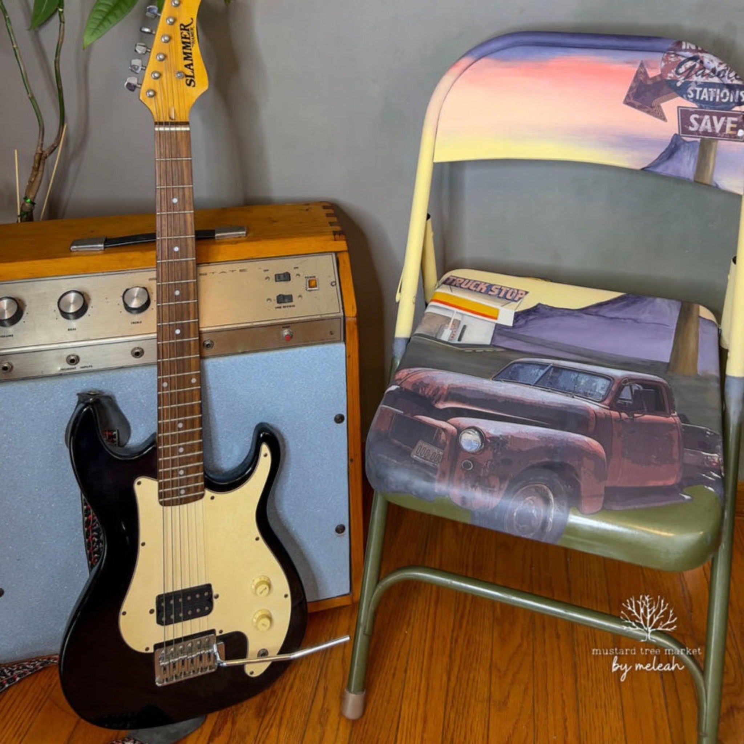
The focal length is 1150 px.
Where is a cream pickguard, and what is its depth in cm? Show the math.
Position in the image: (208, 560)
Endpoints: (155, 480), (257, 674)
Size in the image = sqrt((257 - 155)^2 + (674 - 480)^2) = 219 px
Actual size ≈ 27.6 cm
Depth = focal length * actual size / size in the image = 1150 * 27.6 / 219 = 144.9 cm
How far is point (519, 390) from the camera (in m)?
1.32
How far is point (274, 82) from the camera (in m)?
1.57
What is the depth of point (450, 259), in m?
1.69
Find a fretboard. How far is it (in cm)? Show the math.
Position in the image: (176, 323)
Endpoints: (173, 126), (181, 501)
Size in the image = sqrt((181 - 173)^2 + (501 - 126)^2) = 375 px
Actual size ≈ 45.0 cm
Depth = focal length * actual size / size in the image = 1150 * 45.0 / 375 = 138.0 cm
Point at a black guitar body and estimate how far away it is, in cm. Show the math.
Position in the image: (102, 599)
Endpoints: (97, 402), (158, 724)
Size in the image = sqrt((158 - 97)^2 + (724 - 402)^2) = 328 px
Actual size ≈ 40.2 cm
Depth = focal length * actual size / size in the image = 1150 * 40.2 / 328 = 140.9 cm
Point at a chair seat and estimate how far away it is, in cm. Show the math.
Position in the image: (560, 419)
Endpoints: (393, 380), (721, 457)
Size in the image = sqrt((721 - 393)^2 + (457 - 380)^2) = 337 px
Actual size ≈ 37.4 cm
Depth = focal length * actual size / size in the image = 1150 * 37.4 / 337 = 127.6 cm
